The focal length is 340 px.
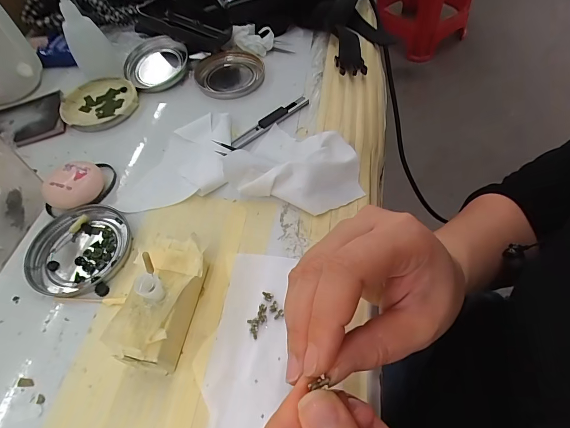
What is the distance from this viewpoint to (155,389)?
0.215m

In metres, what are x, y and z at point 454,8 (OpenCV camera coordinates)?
(0.908, -1.097, 1.794)

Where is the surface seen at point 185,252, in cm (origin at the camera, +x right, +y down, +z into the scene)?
(-6.8, 2.6, 23.0)

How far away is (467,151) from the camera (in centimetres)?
148.3

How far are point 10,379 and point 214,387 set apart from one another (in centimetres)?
13.9

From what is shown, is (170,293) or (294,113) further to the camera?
(294,113)

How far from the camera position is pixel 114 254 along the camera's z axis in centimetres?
27.1

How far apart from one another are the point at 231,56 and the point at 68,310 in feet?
1.046

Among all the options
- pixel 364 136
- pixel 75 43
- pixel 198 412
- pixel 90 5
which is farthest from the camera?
pixel 90 5

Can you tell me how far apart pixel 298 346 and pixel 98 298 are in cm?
17.9

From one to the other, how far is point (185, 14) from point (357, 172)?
30.5 centimetres

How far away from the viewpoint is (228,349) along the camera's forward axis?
0.735ft

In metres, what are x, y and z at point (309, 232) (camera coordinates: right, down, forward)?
(0.020, 0.015, 0.271)

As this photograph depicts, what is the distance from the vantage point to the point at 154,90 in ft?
1.257

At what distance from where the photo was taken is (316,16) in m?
0.416

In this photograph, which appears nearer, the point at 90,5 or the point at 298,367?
the point at 298,367

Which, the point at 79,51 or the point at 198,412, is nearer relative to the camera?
the point at 198,412

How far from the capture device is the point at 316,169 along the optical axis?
0.282 m

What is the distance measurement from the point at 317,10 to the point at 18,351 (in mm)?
449

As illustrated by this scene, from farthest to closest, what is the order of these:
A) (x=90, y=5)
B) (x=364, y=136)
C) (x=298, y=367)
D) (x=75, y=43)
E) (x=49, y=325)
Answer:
(x=90, y=5)
(x=75, y=43)
(x=364, y=136)
(x=49, y=325)
(x=298, y=367)

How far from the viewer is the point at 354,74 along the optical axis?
353 mm

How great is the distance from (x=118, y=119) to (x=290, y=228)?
229 mm

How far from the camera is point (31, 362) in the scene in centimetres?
22.9
